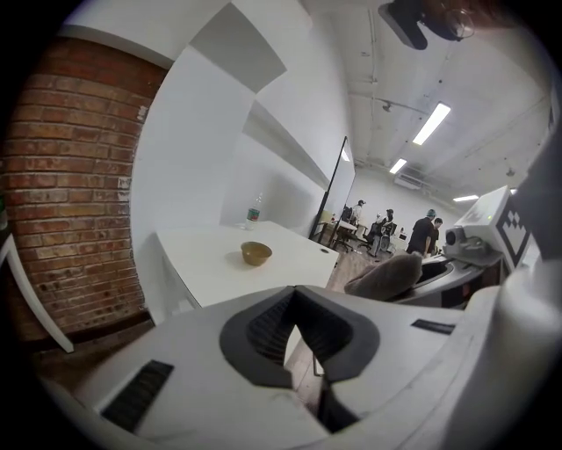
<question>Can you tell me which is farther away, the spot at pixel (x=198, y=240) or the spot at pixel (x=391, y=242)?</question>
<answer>spot at pixel (x=391, y=242)</answer>
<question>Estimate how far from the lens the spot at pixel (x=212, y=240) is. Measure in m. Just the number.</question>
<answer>0.524</answer>
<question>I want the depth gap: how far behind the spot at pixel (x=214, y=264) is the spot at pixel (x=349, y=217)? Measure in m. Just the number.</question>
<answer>3.733</answer>
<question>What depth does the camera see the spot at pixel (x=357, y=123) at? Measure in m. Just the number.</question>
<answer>2.855</answer>
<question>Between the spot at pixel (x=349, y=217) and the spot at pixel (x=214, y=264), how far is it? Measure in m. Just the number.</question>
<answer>4.418</answer>
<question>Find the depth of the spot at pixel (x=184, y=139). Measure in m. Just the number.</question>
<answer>0.381</answer>
